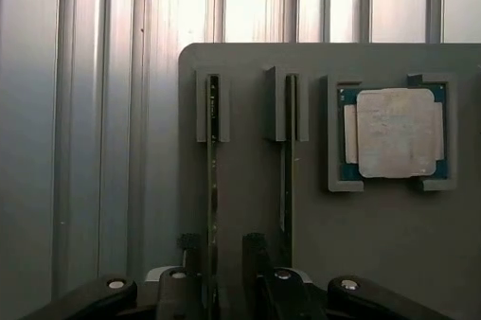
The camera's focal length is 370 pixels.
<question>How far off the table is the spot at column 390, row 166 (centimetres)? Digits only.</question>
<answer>2</answer>
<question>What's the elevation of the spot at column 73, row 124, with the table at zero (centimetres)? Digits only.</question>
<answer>0</answer>
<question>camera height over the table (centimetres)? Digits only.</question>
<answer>20</answer>
